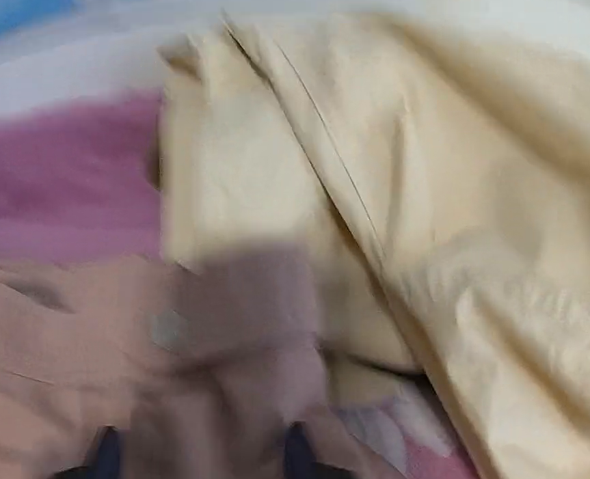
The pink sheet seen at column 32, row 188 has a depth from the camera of 0.370 m.
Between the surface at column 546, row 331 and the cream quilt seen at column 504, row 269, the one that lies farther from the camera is the cream quilt seen at column 504, row 269.
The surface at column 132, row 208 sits 0.334 m from the camera.
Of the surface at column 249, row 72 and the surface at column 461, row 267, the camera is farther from the surface at column 249, row 72.
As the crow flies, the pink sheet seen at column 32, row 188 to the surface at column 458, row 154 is 0.387 m.
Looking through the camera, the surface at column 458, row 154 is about 0.174 m away.
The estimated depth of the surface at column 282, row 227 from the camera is 0.172 m.
